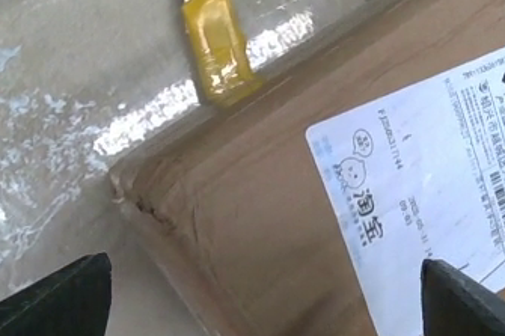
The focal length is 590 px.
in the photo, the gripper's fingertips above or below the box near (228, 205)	below
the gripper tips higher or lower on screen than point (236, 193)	lower
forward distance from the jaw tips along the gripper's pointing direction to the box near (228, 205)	21 millimetres
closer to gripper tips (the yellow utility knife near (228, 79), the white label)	the white label
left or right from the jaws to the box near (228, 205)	left
